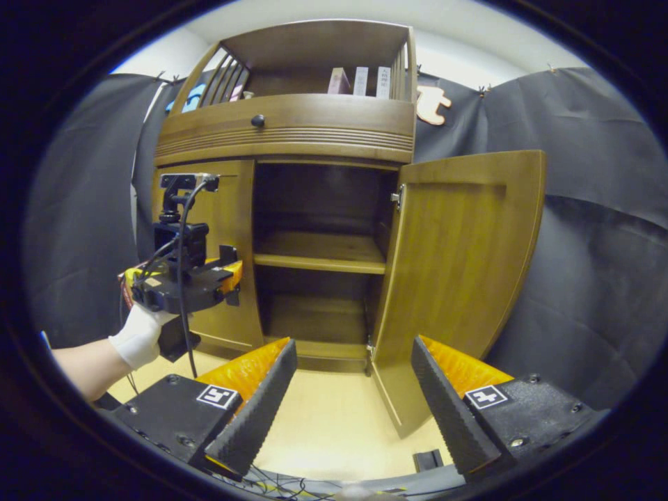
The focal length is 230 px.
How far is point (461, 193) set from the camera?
21.4cm

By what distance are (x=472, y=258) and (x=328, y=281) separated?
2.141 feet

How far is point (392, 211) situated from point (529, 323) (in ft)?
2.463

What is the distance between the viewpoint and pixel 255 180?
0.398 metres

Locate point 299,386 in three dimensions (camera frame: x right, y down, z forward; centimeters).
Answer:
(-10.4, 41.9, 50.3)

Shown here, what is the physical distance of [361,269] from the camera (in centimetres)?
45.4

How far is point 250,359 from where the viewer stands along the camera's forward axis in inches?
4.29

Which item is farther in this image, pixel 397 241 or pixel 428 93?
pixel 428 93

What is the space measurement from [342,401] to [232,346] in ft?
1.121

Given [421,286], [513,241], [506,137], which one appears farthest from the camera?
[506,137]

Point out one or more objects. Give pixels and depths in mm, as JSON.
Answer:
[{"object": "round knob", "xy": [257, 120], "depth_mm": 336}, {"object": "bare wooden shelf", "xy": [317, 254], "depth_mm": 509}]

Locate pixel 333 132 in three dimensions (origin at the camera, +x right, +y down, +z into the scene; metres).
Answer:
(-0.005, -0.245, 0.358)

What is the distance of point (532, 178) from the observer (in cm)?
11.2

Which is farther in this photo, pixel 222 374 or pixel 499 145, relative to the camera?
pixel 499 145

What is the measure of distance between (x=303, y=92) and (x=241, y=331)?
3.215ft

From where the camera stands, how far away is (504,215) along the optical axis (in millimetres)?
150

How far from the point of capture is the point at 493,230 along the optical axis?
165 millimetres

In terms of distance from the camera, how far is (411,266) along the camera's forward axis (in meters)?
0.351
